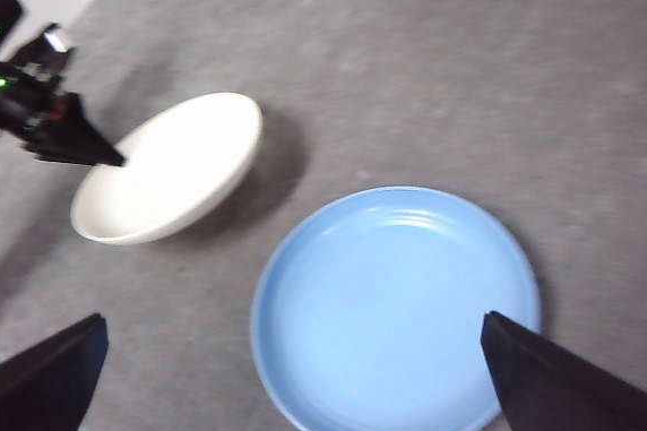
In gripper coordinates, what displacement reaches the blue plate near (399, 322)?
right: 7.6 centimeters, down: 14.0 centimeters, forward: 21.0 centimeters
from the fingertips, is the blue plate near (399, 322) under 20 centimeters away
no
